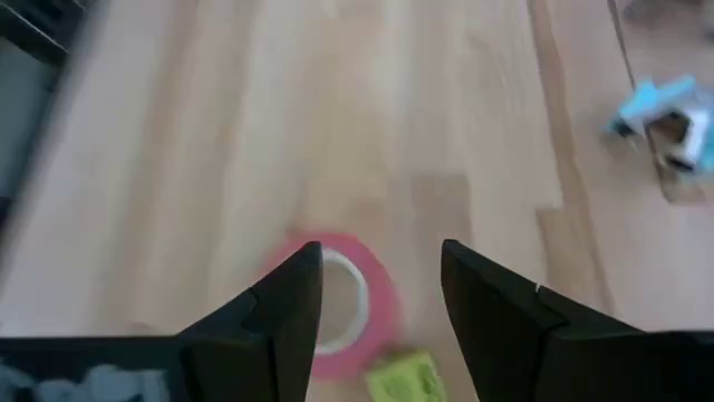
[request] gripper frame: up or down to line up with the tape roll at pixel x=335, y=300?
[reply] down
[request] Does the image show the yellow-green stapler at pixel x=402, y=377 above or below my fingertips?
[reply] below
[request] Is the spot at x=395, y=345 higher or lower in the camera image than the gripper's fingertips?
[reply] lower
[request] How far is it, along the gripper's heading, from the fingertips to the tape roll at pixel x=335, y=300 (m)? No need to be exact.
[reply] 0.05 m
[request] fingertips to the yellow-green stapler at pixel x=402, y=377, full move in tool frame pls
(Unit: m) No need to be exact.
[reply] 0.01 m right; 0.07 m down; 0.02 m forward
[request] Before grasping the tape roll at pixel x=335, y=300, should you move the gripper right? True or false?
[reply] false
